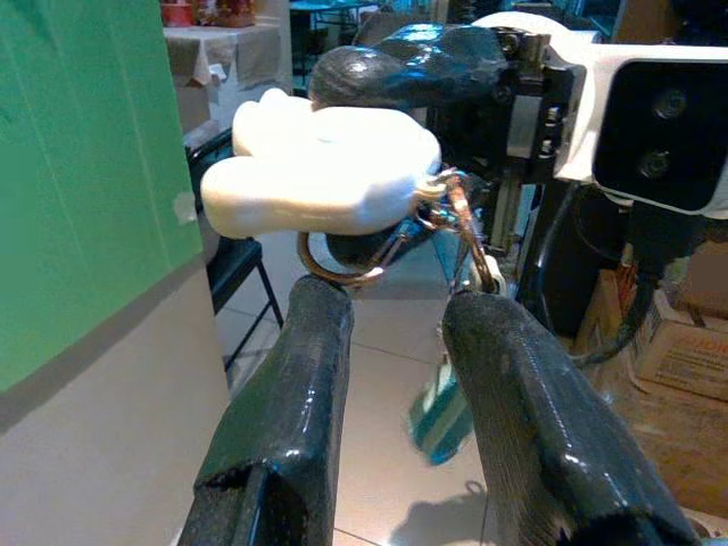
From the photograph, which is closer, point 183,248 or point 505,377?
point 505,377

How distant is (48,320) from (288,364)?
1.727ft

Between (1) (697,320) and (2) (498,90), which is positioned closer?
(2) (498,90)

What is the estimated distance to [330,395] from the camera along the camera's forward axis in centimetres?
6.6

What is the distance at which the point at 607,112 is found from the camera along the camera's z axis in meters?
0.143

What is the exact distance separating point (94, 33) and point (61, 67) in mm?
57

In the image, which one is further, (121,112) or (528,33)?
(121,112)

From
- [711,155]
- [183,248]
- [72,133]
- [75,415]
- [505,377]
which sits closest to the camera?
[505,377]

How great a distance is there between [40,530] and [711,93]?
29.48 inches

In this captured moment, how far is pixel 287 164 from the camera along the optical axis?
0.281ft

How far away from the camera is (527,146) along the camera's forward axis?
0.157 metres

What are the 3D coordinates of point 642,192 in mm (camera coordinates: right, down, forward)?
(87, -25, 145)

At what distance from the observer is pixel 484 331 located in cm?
8.3

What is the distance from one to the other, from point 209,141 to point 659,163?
85.0 centimetres

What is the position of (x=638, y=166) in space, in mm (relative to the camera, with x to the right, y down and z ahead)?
(85, -33, 143)

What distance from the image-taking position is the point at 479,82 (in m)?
0.137

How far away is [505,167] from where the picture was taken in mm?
163

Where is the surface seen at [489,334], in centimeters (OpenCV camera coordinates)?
(2.1, 1.1, 8.1)

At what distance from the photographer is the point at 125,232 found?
56.4 cm

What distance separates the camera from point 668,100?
0.134 meters

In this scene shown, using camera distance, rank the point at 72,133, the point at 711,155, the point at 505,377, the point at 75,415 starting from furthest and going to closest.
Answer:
the point at 75,415 > the point at 72,133 > the point at 711,155 > the point at 505,377

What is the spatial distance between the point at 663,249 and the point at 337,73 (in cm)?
12.4

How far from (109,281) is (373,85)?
553 millimetres
